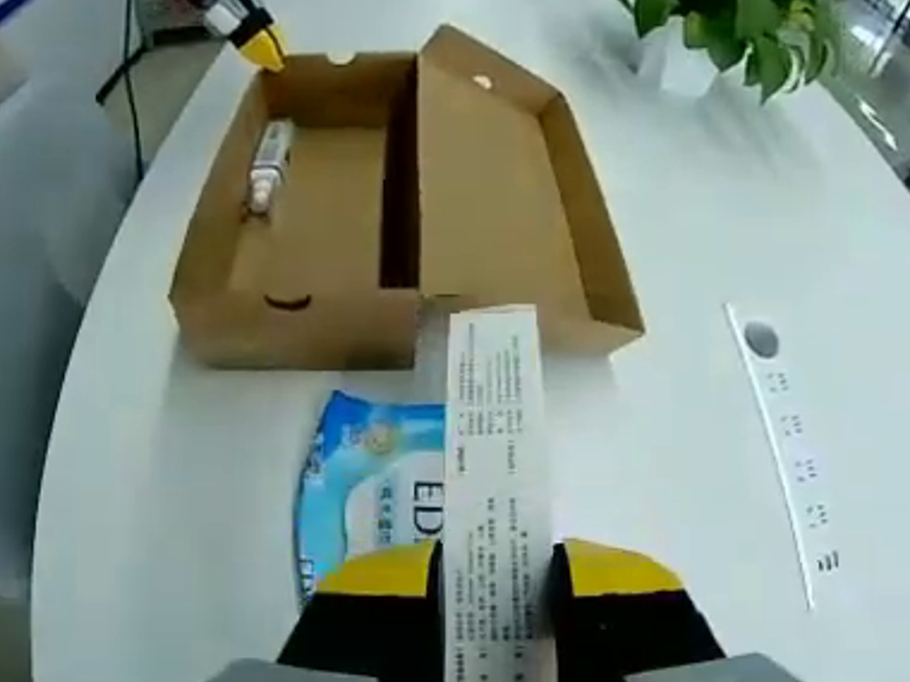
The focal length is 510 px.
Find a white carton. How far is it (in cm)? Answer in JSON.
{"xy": [501, 654], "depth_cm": 9.8}
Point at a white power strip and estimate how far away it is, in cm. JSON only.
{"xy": [772, 367], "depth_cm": 40.7}
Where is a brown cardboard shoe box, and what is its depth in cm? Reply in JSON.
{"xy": [437, 187], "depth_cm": 33.6}
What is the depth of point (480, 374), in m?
0.140
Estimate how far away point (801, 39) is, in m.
0.507
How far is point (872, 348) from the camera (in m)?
0.449
